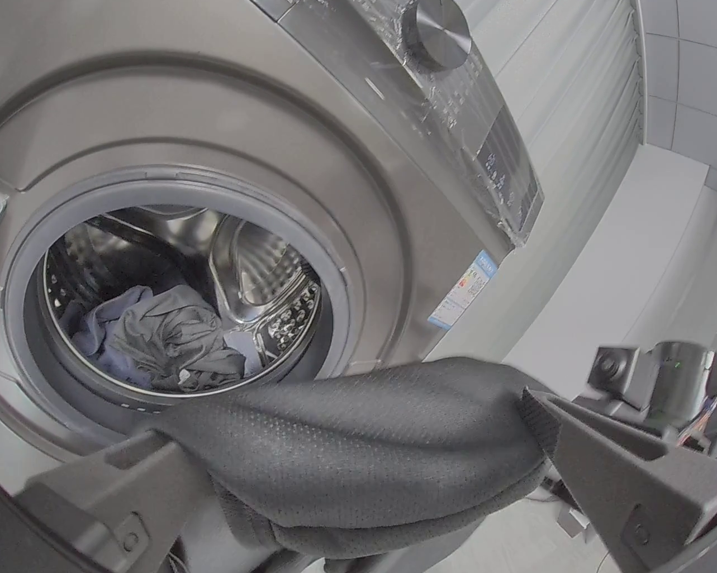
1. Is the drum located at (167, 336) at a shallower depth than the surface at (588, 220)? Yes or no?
Yes
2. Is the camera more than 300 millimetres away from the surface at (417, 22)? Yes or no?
No
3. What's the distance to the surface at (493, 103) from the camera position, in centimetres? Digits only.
22.6
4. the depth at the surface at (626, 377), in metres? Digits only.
0.116
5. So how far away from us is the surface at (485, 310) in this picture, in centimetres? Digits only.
152.6
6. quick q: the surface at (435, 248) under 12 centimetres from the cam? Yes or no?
No
